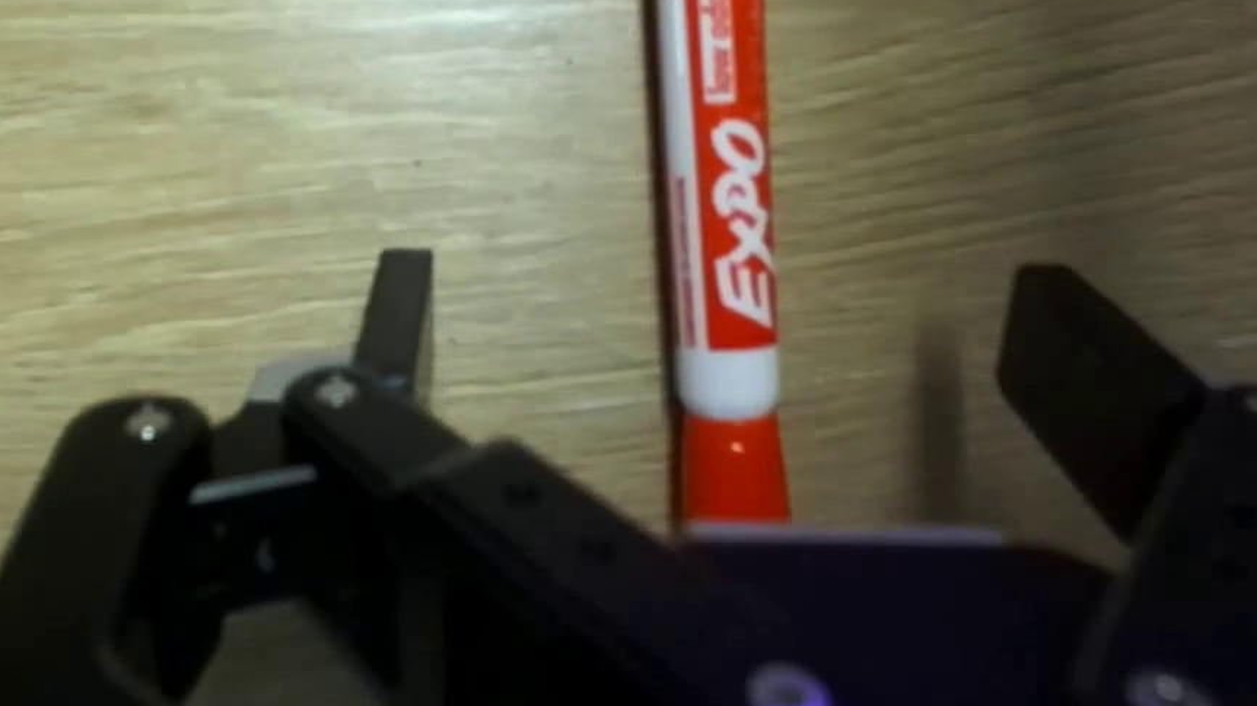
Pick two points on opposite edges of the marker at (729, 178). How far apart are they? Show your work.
Physical size ≈ 1.6 cm
Endpoints: (665, 182), (768, 177)
Apparent size = √((768 − 665)² + (182 − 177)²) = 103 px
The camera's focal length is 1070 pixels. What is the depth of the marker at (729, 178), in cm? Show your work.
Distance from the camera = focal length × physical size ÷ apparent size = 1070 × 1.6 ÷ 103 = 16.6 cm
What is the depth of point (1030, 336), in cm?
15.2
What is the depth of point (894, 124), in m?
0.194
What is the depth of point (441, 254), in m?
0.189
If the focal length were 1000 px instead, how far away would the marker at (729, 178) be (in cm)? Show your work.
Distance from the camera = focal length × physical size ÷ apparent size = 1000 × 1.6 ÷ 103 = 15.5 cm
